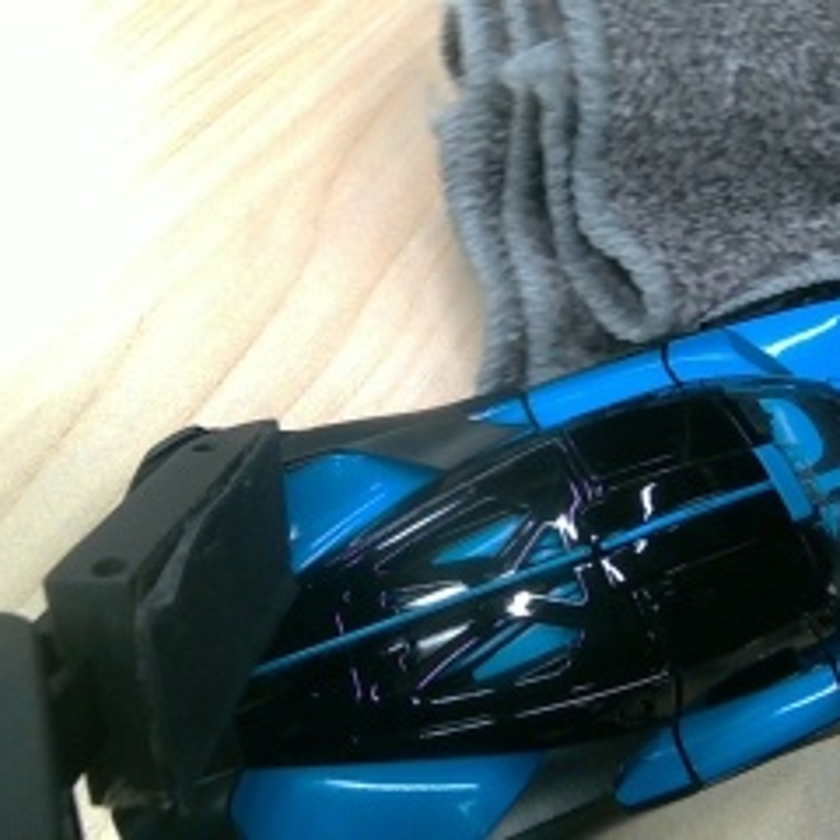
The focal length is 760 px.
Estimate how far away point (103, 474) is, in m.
0.13
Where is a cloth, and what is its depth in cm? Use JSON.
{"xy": [701, 148], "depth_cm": 13.9}
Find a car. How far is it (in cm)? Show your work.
Position in the image: (572, 638)
Edge pixels: (571, 377), (680, 797)
Size in pixels = sqrt((680 - 571)^2 + (797 - 377)^2) = 434 px
Real size ≈ 5.5 cm
Distance from the camera = focal length * real size / size in pixels = 760 * 5.5 / 434 = 9.6 cm
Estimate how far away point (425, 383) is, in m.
0.15
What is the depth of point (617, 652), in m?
0.09
